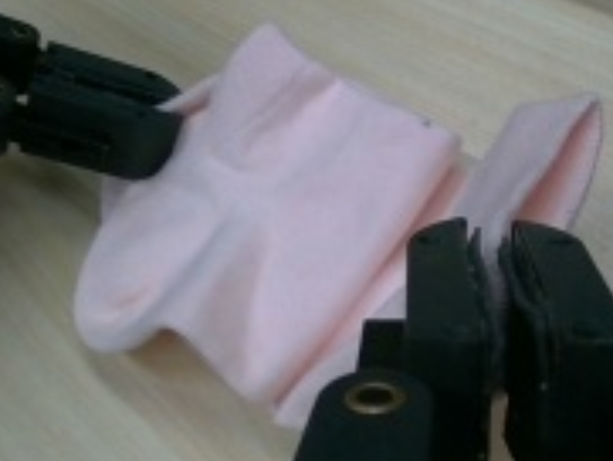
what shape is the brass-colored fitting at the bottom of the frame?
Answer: It's a round ring with a hole in the middle.
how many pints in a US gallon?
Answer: There are 8 US pints in a US gallon.
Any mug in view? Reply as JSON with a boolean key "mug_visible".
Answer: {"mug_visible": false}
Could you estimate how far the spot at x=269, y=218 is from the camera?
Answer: 195 mm
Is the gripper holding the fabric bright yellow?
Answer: No, the gripper is black.
